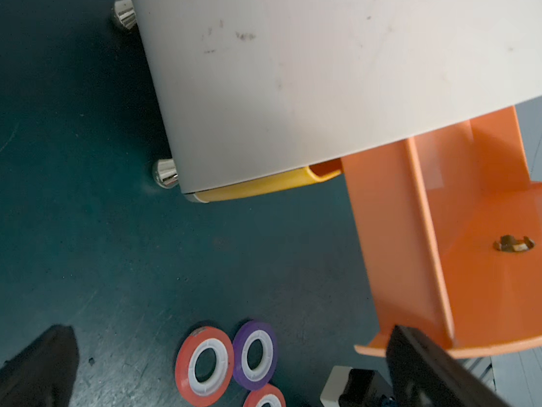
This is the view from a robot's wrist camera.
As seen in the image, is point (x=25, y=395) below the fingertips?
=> Yes
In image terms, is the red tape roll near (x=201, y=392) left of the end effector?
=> Yes
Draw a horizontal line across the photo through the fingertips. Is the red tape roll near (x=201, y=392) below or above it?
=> Below
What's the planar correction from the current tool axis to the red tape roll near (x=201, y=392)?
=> Left 0.026 metres / down 0.185 metres
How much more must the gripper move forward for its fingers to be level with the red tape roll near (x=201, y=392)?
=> 0.094 metres
